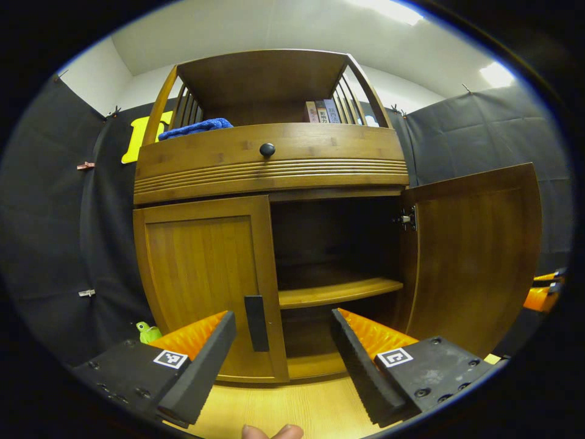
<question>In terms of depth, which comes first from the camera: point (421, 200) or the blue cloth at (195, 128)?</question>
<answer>point (421, 200)</answer>
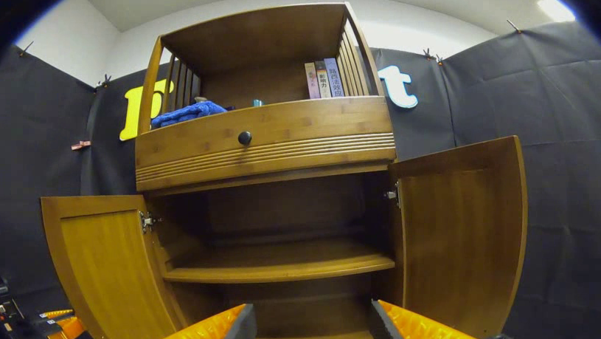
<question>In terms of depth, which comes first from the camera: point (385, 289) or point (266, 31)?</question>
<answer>point (385, 289)</answer>
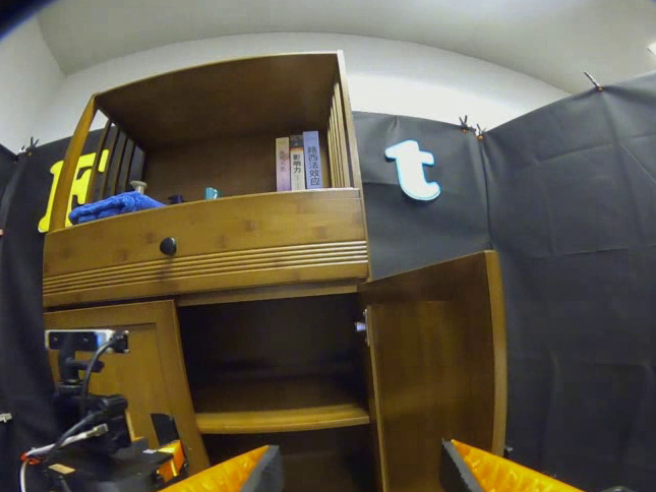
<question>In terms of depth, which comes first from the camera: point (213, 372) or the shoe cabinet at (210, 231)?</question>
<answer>the shoe cabinet at (210, 231)</answer>
